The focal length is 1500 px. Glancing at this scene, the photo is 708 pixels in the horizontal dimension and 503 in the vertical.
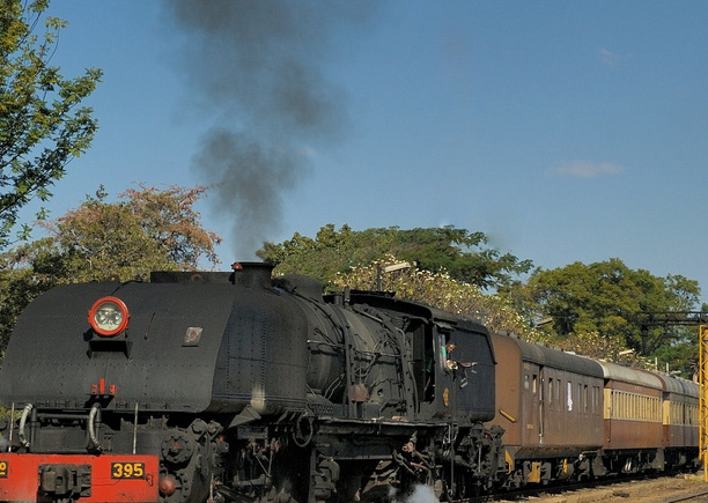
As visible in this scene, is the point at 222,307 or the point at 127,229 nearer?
the point at 222,307

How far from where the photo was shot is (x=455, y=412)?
25233 millimetres

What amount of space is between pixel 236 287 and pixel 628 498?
1819 cm

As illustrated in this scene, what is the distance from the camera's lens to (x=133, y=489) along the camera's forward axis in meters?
16.0

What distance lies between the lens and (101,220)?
135 feet

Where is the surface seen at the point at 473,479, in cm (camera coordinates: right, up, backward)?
(218, -415, -2732)

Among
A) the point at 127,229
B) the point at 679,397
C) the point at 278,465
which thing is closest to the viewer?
the point at 278,465

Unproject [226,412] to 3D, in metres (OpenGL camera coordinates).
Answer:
(-1.46, -1.84, -17.24)

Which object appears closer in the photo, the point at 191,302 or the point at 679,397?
the point at 191,302

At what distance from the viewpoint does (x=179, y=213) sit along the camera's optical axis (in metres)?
44.0

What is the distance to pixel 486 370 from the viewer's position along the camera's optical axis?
26741 millimetres

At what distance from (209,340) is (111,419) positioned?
1.47m

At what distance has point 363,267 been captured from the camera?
215 ft

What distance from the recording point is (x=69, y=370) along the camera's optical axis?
17262mm

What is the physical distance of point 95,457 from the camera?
16.2 metres

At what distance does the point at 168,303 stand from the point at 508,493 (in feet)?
51.3

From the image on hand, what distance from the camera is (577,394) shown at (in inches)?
1343

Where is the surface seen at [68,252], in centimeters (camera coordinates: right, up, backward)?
(-750, -3, -3971)

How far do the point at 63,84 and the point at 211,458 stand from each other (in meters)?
18.7

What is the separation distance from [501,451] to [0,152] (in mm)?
13703

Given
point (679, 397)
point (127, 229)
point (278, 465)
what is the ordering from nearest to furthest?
point (278, 465) < point (127, 229) < point (679, 397)

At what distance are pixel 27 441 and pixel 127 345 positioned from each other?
1.55 metres

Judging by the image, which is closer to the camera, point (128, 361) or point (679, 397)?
point (128, 361)
